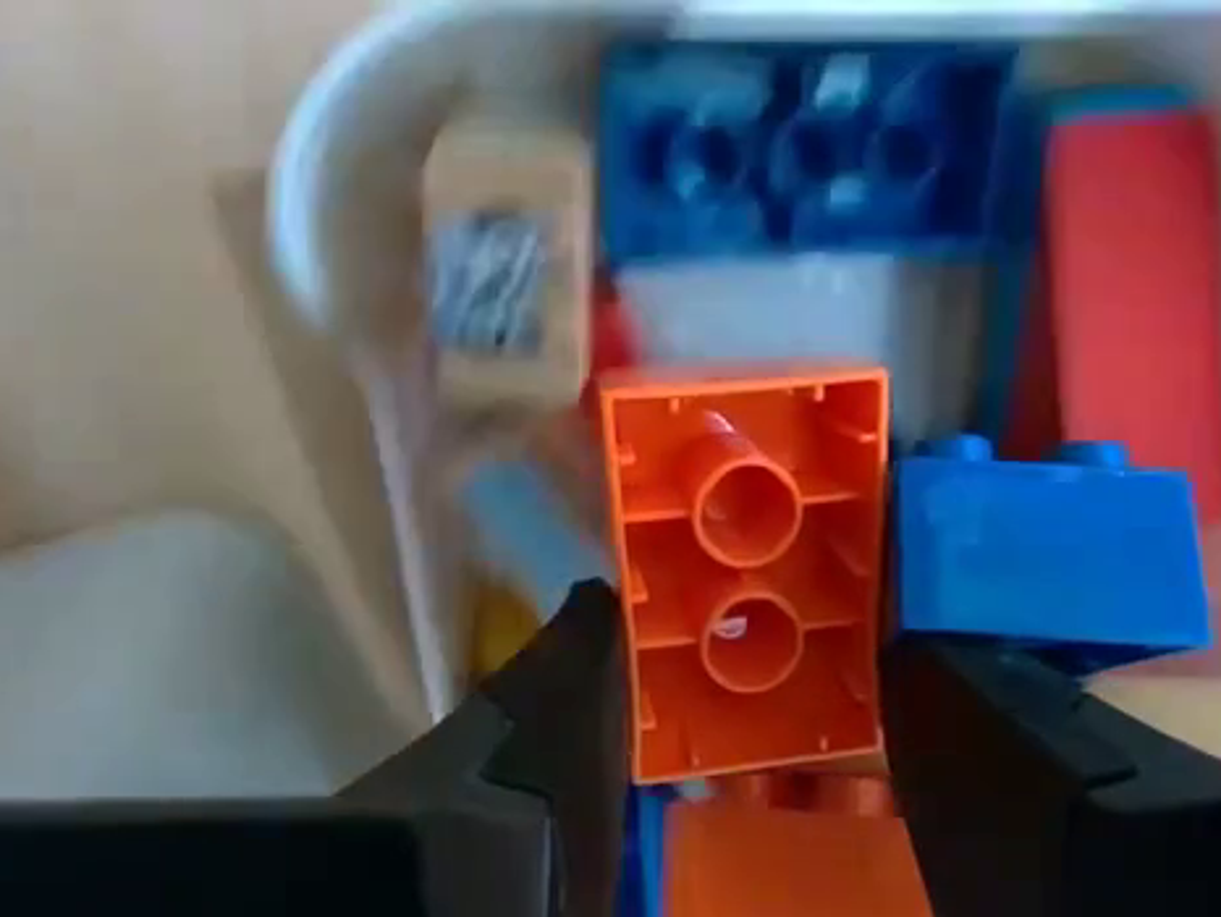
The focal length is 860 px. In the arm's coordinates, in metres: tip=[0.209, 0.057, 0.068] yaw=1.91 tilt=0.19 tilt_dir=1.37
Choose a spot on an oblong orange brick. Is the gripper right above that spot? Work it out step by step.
Oblong orange brick: pixel (748, 575)
Spot straight below the gripper: (760, 622)
Gap right in the picture ≈ -0.003 m
Gap up in the picture ≈ 0.010 m
Picture right, in the arm's axes = (cos(yaw), sin(yaw)) = (cos(1.91), sin(1.91)) = (-0.333, 0.943)
Picture up, in the arm's axes = (-sin(yaw), cos(yaw)) = (-0.943, -0.333)
Move = gap right * picture right + gap up * picture up = -0.003 * (-0.333, 0.943) + 0.010 * (-0.943, -0.333) = (-0.008, -0.006) m
Goal = tip + move = (0.209, 0.057) + (-0.008, -0.006) = (0.201, 0.051) m
Length of the move = sqrt((-0.008)^2 + (-0.006)^2) = 0.010 m
Lined up (within 0.02 m)? 0.010 < 0.02, so yes
